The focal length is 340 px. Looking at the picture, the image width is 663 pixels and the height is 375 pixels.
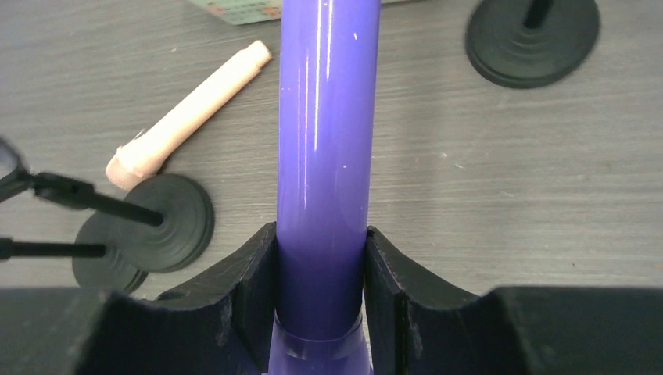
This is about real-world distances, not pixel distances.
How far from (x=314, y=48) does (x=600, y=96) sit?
0.319m

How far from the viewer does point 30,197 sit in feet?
1.531

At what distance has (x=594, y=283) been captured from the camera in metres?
0.275

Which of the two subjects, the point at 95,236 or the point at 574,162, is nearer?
the point at 574,162

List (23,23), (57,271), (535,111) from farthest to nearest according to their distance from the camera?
(23,23) → (57,271) → (535,111)

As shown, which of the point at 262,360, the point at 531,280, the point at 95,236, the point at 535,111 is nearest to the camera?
the point at 262,360

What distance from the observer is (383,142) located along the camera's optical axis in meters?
0.345

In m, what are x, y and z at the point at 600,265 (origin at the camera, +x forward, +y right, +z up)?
(0.276, 0.226, -0.061)

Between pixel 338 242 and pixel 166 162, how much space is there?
14.40 inches

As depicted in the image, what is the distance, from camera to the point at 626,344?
0.099 ft

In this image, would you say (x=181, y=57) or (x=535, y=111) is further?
(x=181, y=57)

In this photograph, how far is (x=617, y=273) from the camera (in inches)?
10.71

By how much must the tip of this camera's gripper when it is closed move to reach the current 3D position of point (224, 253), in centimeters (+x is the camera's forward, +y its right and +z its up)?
(22.1, -10.9, -5.0)

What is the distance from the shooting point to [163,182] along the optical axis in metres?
0.378

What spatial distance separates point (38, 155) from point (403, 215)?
20.26 inches

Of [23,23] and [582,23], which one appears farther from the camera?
[23,23]

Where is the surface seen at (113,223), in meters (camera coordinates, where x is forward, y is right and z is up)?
(0.395, -0.252, -0.037)

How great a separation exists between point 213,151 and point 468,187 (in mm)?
283

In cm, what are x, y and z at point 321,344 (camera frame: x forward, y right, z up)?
(11.8, -0.2, -5.4)

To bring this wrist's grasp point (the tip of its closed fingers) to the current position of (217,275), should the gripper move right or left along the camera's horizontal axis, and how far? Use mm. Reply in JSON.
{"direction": "left", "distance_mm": 26}

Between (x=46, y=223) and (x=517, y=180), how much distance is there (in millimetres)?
572

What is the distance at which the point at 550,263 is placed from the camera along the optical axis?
28.6 cm

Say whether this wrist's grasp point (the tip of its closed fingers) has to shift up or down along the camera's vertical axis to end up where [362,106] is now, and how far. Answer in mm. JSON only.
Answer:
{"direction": "up", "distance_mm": 46}

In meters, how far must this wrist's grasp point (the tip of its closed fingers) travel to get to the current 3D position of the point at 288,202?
0.039

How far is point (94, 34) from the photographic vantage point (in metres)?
0.492

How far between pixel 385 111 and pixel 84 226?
0.383 meters

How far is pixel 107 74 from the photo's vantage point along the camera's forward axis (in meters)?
0.470
